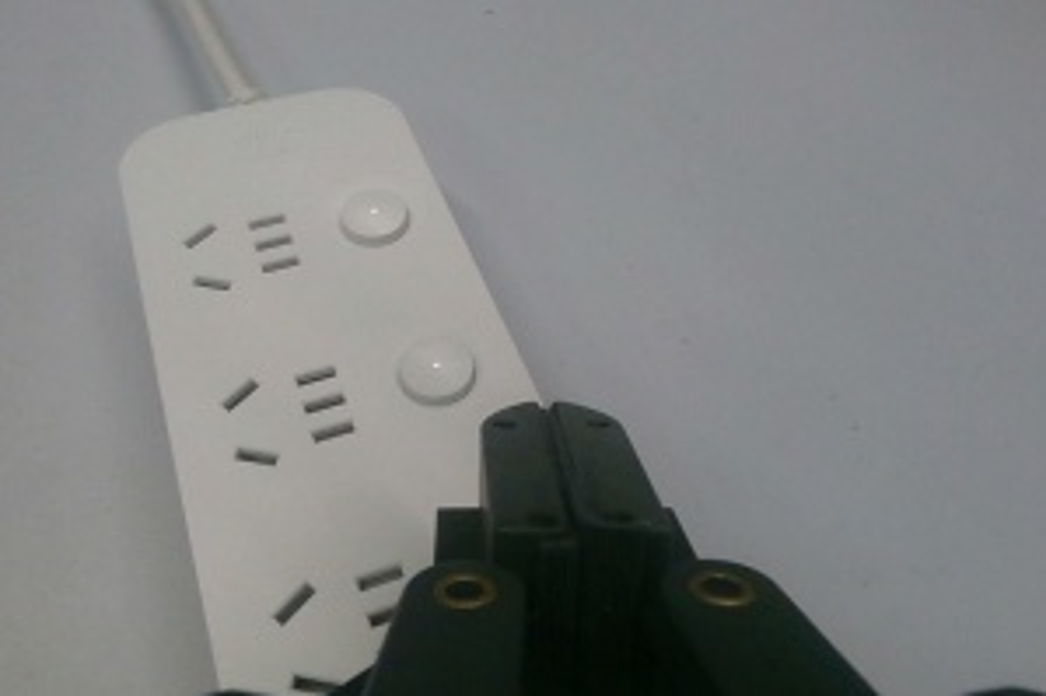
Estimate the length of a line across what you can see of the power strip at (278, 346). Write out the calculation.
Actual span: about 6.5 cm
Edges: (158, 371), (491, 304)
Apparent span = sqrt((491 - 158)^2 + (371 - 304)^2) = 340 px
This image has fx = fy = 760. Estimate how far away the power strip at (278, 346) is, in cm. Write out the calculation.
Distance from the camera = focal length * actual span / apparent span = 760 * 6.5 / 340 = 14.5 cm
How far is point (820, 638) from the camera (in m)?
0.06
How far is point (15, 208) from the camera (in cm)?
20.4
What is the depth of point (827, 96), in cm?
24.1
